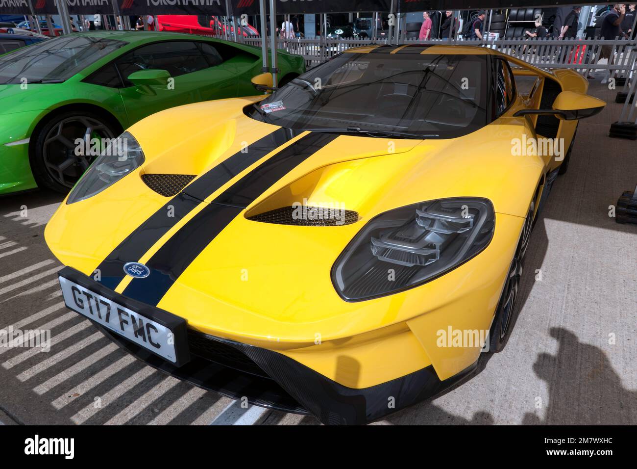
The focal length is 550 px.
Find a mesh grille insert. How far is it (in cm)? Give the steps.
Position in the image: (307, 217)
Edges: (249, 217), (357, 217)
Apparent span = 357 − 249 = 108 px
Physical span ≈ 40.0 cm
Distance = focal length × physical span / apparent span = 550 × 40.0 / 108 = 203.7 cm
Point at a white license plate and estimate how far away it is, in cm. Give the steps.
Position in the image: (120, 320)
Edges: (60, 285), (176, 354)
Apparent span = √((176 − 60)² + (354 − 285)²) = 135 px
Physical span ≈ 45.2 cm
Distance = focal length × physical span / apparent span = 550 × 45.2 / 135 = 184.1 cm
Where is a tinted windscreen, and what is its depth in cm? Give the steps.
Position in the image: (384, 96)
Edges: (252, 108), (485, 91)
Apparent span = √((485 − 252)² + (108 − 91)²) = 234 px
Physical span ≈ 118.0 cm
Distance = focal length × physical span / apparent span = 550 × 118.0 / 234 = 277.4 cm
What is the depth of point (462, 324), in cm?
173.6
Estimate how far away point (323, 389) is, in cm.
168.3
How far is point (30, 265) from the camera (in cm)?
293.4
